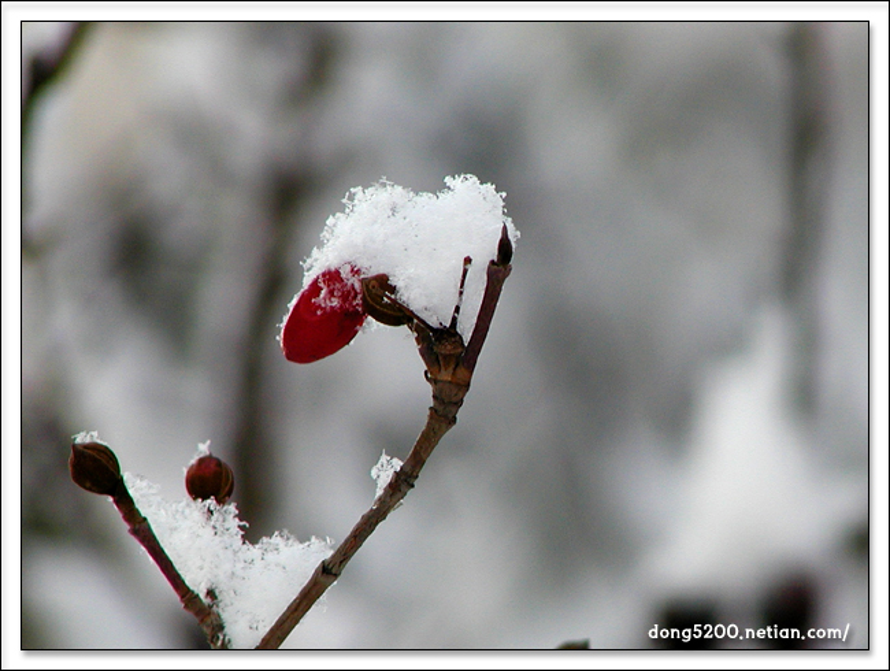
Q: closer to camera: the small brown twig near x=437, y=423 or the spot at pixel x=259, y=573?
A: the small brown twig near x=437, y=423
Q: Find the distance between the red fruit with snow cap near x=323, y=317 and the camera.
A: around 15 centimetres
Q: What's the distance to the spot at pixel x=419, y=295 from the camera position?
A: around 15 centimetres
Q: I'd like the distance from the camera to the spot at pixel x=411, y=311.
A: around 14 centimetres
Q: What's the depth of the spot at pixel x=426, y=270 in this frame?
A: around 15 centimetres
